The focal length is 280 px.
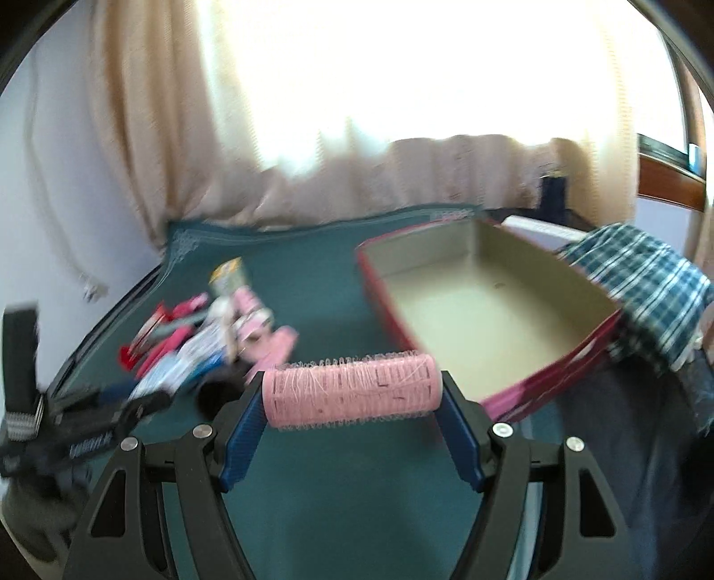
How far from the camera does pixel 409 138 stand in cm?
45.0

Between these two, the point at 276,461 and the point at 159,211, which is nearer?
the point at 276,461

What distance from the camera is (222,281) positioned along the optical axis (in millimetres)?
370

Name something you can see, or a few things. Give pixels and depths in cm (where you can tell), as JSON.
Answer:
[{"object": "pink hair roller", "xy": [350, 390], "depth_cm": 9.6}, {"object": "red tin", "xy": [482, 307], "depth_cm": 26.7}, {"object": "plaid cloth", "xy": [646, 285]}]

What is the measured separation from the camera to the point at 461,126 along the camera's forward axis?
41.4 cm

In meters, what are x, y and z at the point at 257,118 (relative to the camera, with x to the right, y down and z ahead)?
(-0.196, -0.385, 0.449)

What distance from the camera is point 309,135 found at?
0.447m

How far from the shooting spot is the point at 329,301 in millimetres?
346

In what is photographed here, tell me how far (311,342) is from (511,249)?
10.28 inches

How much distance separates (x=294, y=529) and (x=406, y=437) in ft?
0.346

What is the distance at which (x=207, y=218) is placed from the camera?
609 millimetres

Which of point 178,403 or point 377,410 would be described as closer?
point 377,410

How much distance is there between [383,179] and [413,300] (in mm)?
306

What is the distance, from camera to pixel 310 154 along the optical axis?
1.547 feet

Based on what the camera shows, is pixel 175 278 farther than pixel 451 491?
Yes

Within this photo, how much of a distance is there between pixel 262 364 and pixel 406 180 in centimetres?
45.1

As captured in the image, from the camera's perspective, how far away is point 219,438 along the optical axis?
68 mm

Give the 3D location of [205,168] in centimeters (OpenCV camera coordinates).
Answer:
(-34.5, -32.1, 52.6)
